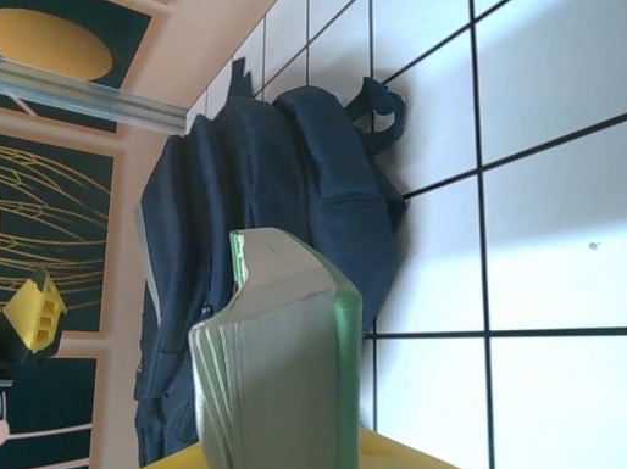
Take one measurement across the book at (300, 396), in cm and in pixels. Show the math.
True size ≈ 2.0 cm
Opposite edges: (195, 395), (357, 398)
Apparent size = √((357 − 195)² + (398 − 395)²) = 162 px
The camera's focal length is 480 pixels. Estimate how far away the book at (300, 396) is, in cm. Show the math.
Distance from the camera = focal length × true size ÷ apparent size = 480 × 2.0 ÷ 162 = 5.9 cm
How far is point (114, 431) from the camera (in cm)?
78.1
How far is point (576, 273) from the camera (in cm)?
23.8
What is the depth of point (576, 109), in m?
0.246
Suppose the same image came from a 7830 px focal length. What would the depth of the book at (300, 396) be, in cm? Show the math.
Distance from the camera = focal length × true size ÷ apparent size = 7830 × 2.0 ÷ 162 = 96.7 cm
